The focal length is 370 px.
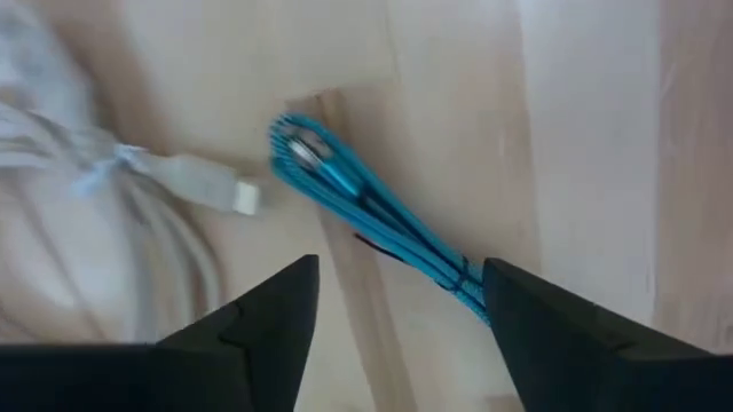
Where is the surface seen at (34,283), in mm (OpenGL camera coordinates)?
(-170, -39, -188)

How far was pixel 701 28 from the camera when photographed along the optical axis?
0.119m

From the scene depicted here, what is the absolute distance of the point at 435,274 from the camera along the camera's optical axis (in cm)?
14.3

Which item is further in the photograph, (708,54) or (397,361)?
(397,361)

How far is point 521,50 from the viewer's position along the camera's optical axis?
127mm

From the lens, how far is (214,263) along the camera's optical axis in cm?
17.2

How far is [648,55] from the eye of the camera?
0.123 metres

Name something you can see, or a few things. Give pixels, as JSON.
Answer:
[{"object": "bundled blue USB cable", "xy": [378, 218]}]

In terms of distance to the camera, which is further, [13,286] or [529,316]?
[13,286]

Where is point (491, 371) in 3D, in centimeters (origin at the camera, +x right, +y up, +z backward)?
(5.9, -7.8, -17.6)

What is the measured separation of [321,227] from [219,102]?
6.4 centimetres

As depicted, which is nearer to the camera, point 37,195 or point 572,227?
point 572,227

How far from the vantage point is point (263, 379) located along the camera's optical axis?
0.066 meters

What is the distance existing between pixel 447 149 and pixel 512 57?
0.038 m

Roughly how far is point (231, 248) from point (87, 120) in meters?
0.079

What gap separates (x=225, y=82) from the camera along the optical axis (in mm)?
142

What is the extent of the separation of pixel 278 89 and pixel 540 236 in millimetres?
118

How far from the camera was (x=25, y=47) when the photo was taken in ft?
0.474
